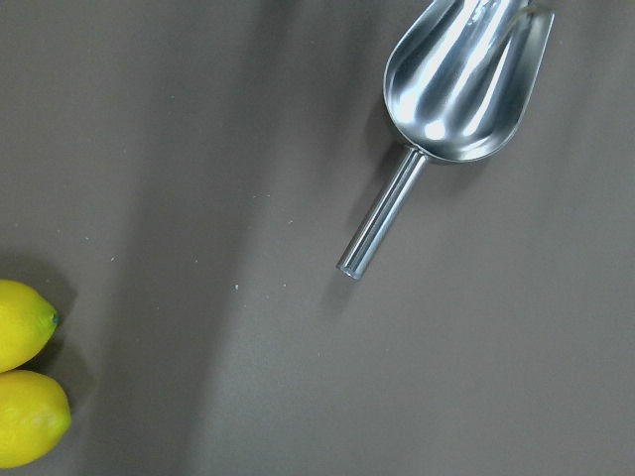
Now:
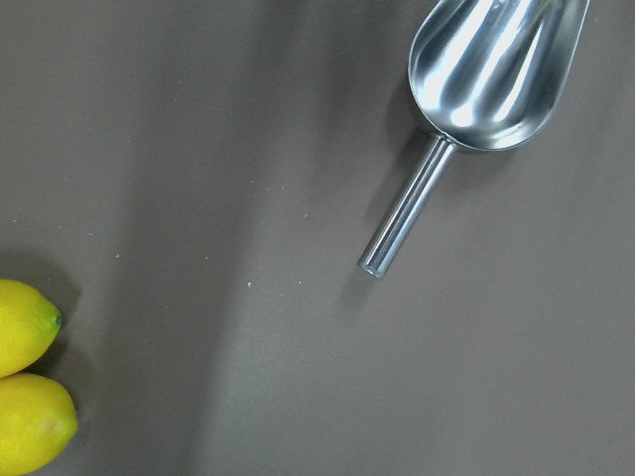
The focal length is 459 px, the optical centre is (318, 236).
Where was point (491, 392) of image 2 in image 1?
[467, 391]
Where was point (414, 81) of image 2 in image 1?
[390, 98]
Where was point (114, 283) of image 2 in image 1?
[109, 284]
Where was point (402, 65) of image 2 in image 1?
[380, 82]
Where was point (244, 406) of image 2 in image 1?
[231, 403]
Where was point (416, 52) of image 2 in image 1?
[391, 71]
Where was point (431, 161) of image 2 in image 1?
[404, 171]
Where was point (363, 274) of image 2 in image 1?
[343, 276]
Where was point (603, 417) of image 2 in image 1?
[575, 416]
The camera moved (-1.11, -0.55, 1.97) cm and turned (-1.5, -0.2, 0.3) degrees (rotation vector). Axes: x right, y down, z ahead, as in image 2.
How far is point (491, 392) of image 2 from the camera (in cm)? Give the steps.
Same point in image 1: (467, 391)
Lens distortion: small
With the camera's turn undone = (467, 391) rotated by (1.5, 0.2, -0.3) degrees = (468, 377)
Parallax in x = 468 - 491 = -23 px
Pixels from centre = 468 - 318 = 150 px
Depth = (focal length * move right - pixels from centre * move ahead) / parallax = (459 * (-1.11) - 150 * 1.97) / (-23) = (-509.49 - 295.5) / (-23) = -804.99 / (-23) = 35.0 cm
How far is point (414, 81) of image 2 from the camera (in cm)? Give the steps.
Same point in image 1: (390, 98)
Lens distortion: small
With the camera's turn undone = (390, 98) rotated by (1.5, 0.2, -0.3) degrees = (391, 84)
Parallax in x = 391 - 414 = -23 px
Pixels from centre = 391 - 318 = 73 px
Depth = (focal length * move right - pixels from centre * move ahead) / parallax = (459 * (-1.11) - 73 * 1.97) / (-23) = (-509.49 - 143.81) / (-23) = -653.3 / (-23) = 28.4 cm
